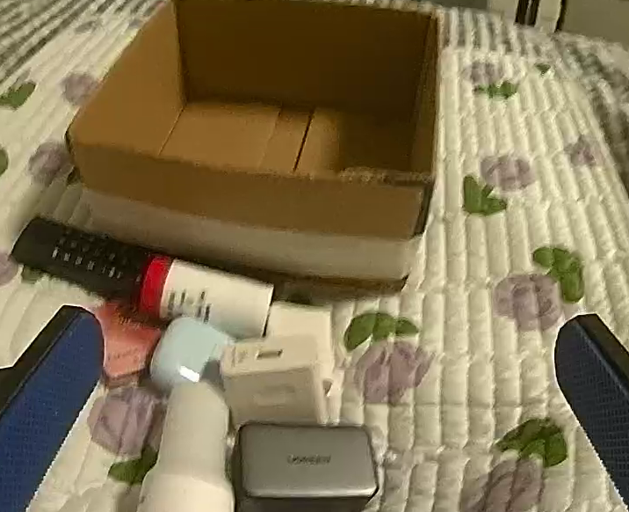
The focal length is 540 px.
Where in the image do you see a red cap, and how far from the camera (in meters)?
(153, 283), 0.309 meters

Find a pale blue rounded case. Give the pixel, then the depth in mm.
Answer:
(183, 347), 293 mm

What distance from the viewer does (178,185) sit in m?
0.297

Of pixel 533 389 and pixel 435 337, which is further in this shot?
pixel 435 337

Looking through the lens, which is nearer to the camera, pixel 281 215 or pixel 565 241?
pixel 281 215

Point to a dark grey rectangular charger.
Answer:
[301,471]

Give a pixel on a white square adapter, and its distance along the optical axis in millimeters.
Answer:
(276, 370), 264 millimeters

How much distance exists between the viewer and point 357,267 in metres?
0.336

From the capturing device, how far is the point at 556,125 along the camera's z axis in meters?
0.433

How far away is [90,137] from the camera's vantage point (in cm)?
32.3

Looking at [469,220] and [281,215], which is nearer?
[281,215]

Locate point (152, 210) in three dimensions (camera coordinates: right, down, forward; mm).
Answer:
(-98, -25, 319)

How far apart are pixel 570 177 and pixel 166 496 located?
1.151 ft

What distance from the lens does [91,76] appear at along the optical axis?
0.476 metres

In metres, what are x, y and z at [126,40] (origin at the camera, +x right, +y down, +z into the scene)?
(-0.208, -0.226, 0.528)

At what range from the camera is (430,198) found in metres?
0.288

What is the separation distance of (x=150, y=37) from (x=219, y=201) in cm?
16.8

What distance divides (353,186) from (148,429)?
17.2 centimetres

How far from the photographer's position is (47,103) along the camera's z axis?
1.437ft

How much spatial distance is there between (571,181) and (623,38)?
166.6cm

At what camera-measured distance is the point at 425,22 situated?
384 millimetres
